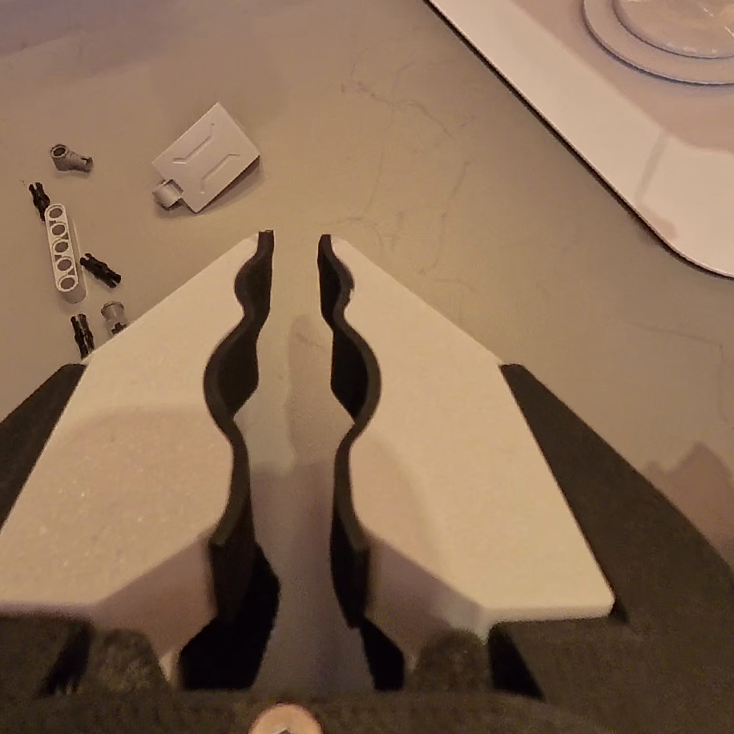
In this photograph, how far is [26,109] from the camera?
248mm

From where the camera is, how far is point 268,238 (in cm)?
14.0

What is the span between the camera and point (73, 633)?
0.200ft

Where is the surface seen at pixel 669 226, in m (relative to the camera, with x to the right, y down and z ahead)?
(0.101, -0.050, 0.230)

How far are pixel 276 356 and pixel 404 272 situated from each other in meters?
0.053

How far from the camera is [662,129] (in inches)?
9.80

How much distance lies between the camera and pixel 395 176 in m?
0.240

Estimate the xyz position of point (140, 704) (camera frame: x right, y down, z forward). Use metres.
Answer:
(-0.019, 0.027, 0.053)

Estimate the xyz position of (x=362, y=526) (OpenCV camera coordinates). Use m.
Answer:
(-0.001, 0.017, 0.074)

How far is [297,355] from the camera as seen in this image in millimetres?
207

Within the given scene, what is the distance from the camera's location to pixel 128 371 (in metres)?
0.090

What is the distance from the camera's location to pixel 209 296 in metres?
0.105

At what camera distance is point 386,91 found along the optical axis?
0.259 m
